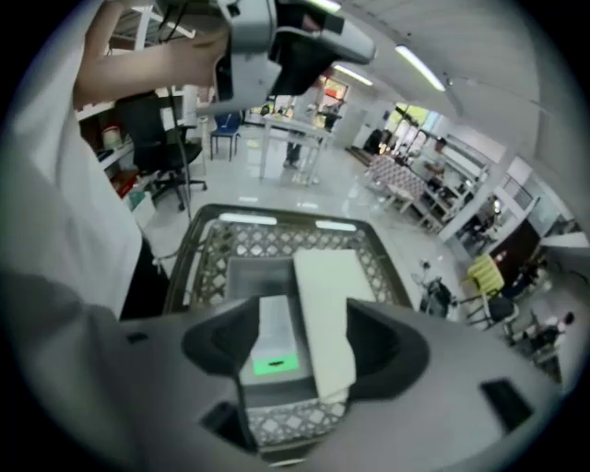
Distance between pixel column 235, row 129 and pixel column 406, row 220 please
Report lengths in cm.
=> 355.5 cm
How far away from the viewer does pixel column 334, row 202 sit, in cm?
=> 197.7 cm
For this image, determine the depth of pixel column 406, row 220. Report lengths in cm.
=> 232.2 cm
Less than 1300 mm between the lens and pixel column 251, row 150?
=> nope
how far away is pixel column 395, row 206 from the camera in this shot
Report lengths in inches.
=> 101.8 in
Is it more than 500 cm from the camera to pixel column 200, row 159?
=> nope
